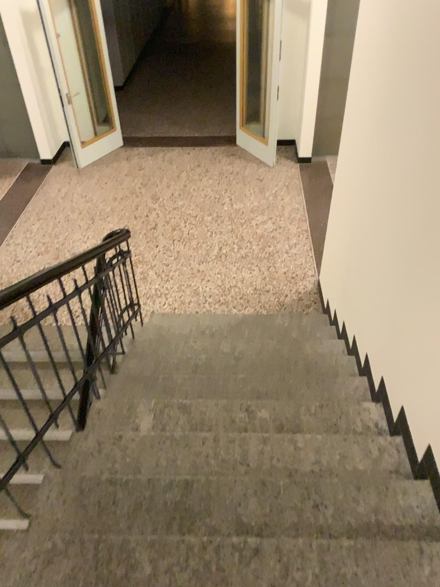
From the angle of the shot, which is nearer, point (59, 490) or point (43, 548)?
point (43, 548)

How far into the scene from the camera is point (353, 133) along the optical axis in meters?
3.30

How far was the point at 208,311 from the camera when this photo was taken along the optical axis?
4.21 meters

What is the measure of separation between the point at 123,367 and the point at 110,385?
0.92 feet

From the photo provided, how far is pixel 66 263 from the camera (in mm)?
2418

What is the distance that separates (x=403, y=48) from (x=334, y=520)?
2.09m

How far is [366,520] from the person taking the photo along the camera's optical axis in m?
1.78

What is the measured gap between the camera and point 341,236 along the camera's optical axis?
12.1 feet

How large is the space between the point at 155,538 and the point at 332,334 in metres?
2.35

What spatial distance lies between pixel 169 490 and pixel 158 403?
72 centimetres

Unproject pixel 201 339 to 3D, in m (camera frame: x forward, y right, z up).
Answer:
(3.58, -0.13, -0.39)

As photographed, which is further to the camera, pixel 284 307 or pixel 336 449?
pixel 284 307

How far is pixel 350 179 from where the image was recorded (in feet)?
11.2

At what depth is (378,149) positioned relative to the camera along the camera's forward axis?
270 centimetres

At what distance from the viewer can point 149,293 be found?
4562 millimetres

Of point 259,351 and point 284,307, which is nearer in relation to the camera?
point 259,351

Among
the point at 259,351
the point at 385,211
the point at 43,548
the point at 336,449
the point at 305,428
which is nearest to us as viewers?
the point at 43,548

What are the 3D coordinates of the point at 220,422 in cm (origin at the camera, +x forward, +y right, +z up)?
(245, 1, -68)

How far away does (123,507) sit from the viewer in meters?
1.86

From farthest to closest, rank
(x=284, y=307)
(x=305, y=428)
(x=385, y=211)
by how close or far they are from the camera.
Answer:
(x=284, y=307) → (x=385, y=211) → (x=305, y=428)

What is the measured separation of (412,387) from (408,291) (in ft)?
1.42

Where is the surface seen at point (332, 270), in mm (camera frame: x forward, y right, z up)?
(4121, 964, 142)

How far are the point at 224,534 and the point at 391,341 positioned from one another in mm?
1253
